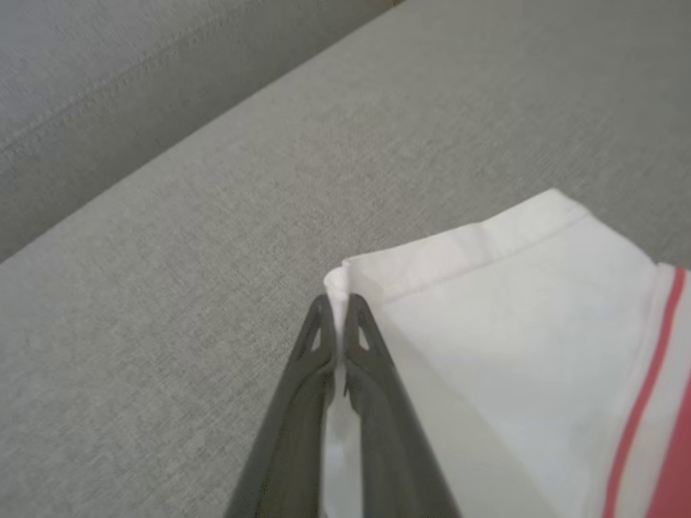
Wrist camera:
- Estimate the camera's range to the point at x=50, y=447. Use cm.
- about 11.3 cm
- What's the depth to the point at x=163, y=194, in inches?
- about 6.7 in
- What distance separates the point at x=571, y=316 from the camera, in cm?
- about 11.7 cm
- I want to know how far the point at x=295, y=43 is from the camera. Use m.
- about 0.334 m
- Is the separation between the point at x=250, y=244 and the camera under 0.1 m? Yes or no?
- no
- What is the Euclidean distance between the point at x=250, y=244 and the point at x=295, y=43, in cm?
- about 27.1 cm
